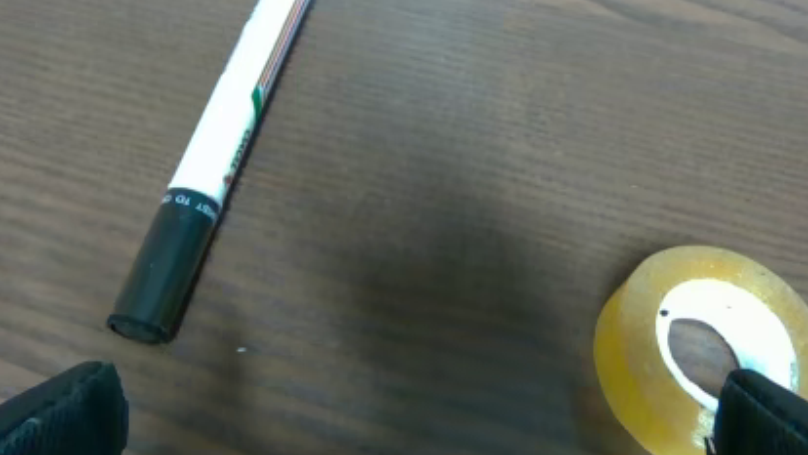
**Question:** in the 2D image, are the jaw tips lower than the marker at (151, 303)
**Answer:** yes

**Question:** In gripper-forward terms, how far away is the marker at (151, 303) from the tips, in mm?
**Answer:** 56 millimetres

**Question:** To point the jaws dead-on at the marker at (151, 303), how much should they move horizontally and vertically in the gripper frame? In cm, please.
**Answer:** left by 6.4 centimetres, then down by 2.5 centimetres

